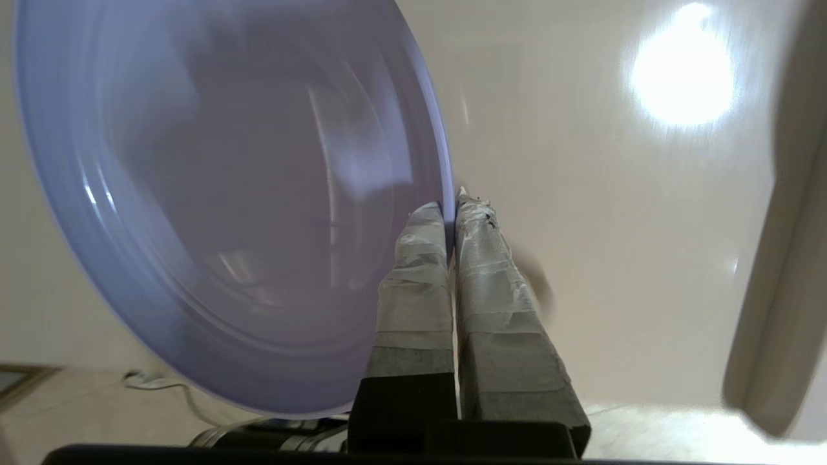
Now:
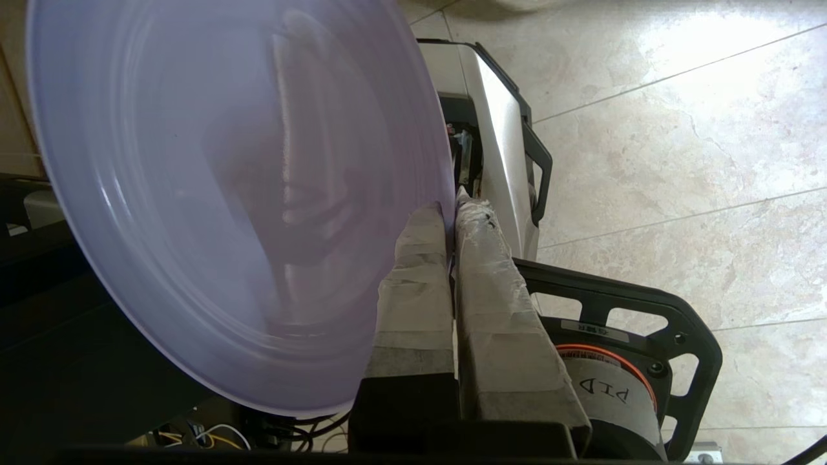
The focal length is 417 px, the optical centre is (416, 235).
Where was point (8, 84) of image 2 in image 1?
out of view
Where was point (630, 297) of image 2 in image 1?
out of view
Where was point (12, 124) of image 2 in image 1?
out of view
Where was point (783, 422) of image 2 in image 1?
out of view
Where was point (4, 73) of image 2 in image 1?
out of view
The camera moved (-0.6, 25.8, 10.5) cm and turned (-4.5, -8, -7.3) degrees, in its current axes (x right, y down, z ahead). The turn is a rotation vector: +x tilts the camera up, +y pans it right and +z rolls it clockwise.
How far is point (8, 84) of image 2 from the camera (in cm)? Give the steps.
In image 1: out of view, so can't triangulate
Estimated depth ≈ 163.9 cm
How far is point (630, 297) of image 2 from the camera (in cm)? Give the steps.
In image 1: out of view, so can't triangulate
Estimated depth ≈ 27.4 cm
